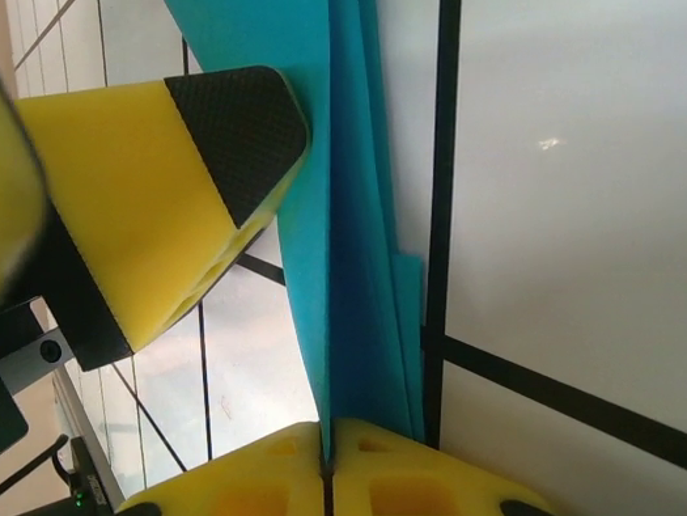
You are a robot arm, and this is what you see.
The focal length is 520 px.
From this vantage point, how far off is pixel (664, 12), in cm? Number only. 5.0
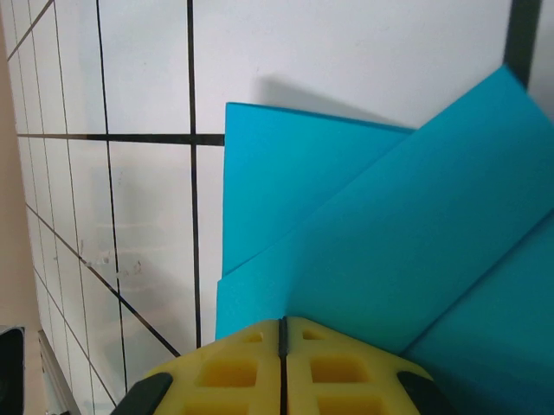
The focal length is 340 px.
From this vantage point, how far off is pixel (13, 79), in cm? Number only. 45.5
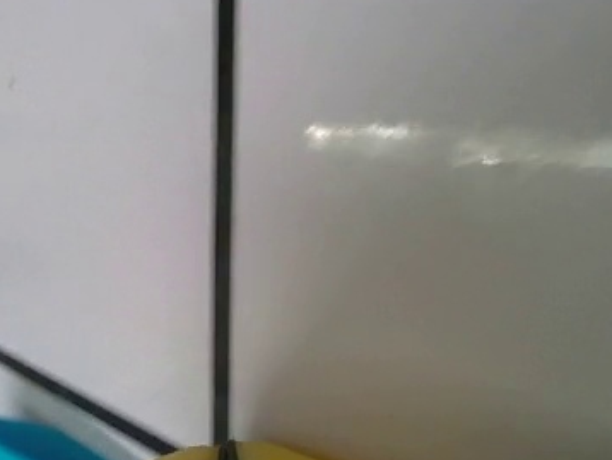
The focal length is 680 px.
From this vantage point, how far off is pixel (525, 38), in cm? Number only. 6.6
